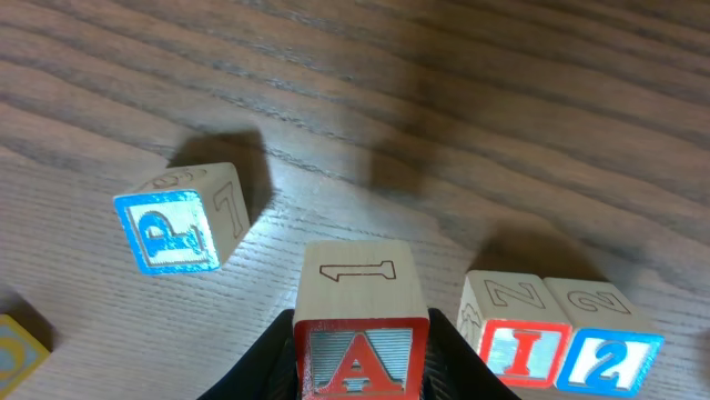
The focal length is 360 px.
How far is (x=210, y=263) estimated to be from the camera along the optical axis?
120mm

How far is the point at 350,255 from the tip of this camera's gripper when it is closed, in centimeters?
1.9

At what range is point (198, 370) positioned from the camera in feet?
0.594

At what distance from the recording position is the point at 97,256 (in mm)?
159

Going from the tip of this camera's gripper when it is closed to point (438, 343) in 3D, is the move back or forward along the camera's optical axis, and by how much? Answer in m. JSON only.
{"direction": "back", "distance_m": 0.022}

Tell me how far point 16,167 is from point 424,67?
0.543ft

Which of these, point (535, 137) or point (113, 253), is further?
point (113, 253)

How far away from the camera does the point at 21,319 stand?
0.175 m

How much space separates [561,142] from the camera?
0.421 ft

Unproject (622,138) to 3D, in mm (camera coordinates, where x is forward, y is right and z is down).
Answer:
(126, 94, -22)

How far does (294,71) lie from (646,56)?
4.59 inches

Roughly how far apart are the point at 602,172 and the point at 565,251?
0.034 meters

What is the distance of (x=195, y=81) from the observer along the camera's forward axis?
0.128 meters

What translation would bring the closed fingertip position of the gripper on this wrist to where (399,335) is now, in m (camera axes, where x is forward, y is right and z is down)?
(-0.015, 0.010, -0.004)

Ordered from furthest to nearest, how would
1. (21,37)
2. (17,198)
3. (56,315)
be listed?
(56,315), (17,198), (21,37)

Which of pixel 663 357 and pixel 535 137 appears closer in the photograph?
pixel 535 137

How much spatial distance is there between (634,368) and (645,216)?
0.056 meters

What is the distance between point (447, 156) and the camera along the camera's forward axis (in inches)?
5.22

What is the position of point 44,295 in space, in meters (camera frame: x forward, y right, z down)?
(0.168, -0.148, 0.044)

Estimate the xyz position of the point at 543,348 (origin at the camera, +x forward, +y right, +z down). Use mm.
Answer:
(125, 65, 51)

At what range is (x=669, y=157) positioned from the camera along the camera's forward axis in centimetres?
12.8

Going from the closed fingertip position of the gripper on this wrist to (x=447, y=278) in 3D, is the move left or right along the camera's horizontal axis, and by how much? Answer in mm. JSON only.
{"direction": "right", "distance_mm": 39}

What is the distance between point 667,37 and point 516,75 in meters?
0.047

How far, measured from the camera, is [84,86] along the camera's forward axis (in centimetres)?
13.0

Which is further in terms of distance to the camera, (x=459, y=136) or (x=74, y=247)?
(x=74, y=247)

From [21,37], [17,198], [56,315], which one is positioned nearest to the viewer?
[21,37]

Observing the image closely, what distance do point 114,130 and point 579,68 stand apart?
168 mm
